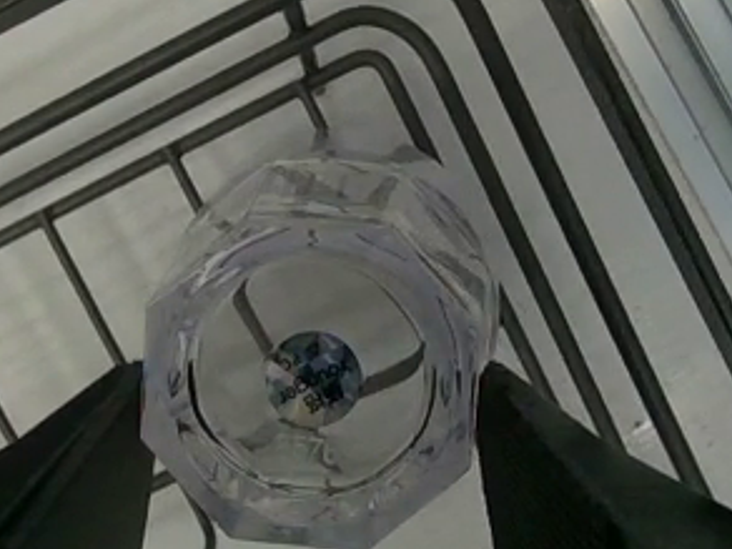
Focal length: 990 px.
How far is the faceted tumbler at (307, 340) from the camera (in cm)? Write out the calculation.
Actual size ≈ 4.7 cm
Endpoints: (146, 309), (481, 375)
Apparent size = sqrt((481 - 146)^2 + (375 - 309)^2) = 341 px
Distance = focal length * actual size / apparent size = 990 * 4.7 / 341 = 13.6 cm
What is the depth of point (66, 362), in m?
0.234
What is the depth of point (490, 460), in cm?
13.2
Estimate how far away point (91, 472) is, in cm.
10.0
